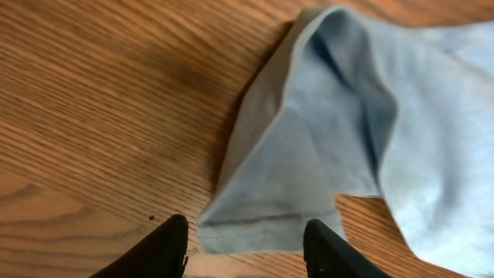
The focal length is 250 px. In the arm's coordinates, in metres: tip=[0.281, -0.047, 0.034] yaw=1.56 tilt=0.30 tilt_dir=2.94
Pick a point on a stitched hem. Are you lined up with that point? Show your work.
Stitched hem: pixel (258, 224)
Where the gripper would land: (243, 207)
Offset right in the picture ≈ 0.007 m
Offset up in the picture ≈ -0.007 m
Picture right, in the arm's axes = (cos(yaw), sin(yaw)) = (cos(1.56), sin(1.56)) = (0.011, 1.000)
Picture up, in the arm's axes = (-sin(yaw), cos(yaw)) = (-1.000, 0.011)
Move = offset right × picture right + offset up × picture up = 0.007 × (0.011, 1.000) + (-0.007) × (-1.000, 0.011) = (0.007, 0.007) m
Target = tip + move = (0.281, -0.047) + (0.007, 0.007) = (0.288, -0.040) m
Distance to move = √(0.007² + 0.007²) = 0.010 m
Lined up (within 0.02 m)? 0.010 < 0.02, so yes
